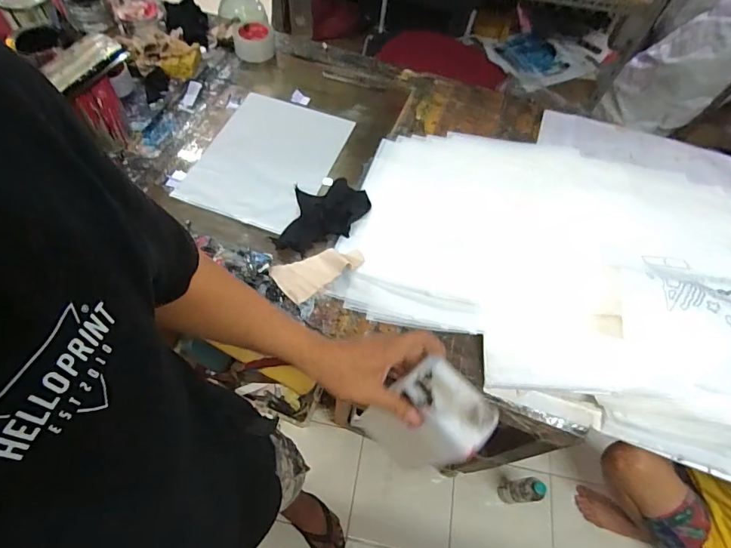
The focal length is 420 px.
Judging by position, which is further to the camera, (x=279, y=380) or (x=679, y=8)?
(x=679, y=8)

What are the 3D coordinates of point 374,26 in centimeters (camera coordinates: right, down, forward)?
(3.0, -103.6, 177.3)

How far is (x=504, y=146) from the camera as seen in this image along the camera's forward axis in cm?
99.1

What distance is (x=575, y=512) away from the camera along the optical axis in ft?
4.583

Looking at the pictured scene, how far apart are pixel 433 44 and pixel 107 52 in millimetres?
1087

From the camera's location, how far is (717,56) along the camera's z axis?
1.893 m

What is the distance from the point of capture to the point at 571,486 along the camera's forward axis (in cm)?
143.7

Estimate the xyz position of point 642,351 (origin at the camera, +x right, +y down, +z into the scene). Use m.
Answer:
(0.406, 0.114, 0.656)

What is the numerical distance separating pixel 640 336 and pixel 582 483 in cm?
99.9

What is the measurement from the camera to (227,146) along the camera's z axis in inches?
36.95

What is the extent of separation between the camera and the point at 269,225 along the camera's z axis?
81.2 centimetres

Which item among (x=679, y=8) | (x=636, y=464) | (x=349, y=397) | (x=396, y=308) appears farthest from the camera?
(x=679, y=8)

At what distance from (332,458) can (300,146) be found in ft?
3.296

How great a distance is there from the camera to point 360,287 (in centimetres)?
76.7

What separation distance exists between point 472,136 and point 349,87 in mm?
327

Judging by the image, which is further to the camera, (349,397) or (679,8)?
(679,8)

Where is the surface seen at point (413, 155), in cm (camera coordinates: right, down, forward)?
(10.4, -26.6, 96.0)

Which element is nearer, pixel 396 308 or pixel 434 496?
pixel 396 308

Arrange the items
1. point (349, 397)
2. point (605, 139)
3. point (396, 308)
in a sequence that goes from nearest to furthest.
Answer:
point (349, 397), point (396, 308), point (605, 139)

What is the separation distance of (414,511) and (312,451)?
37.8 cm

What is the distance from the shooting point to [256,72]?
1.057 m

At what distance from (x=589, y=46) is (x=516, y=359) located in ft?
6.020

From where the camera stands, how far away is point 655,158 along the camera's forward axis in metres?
1.040
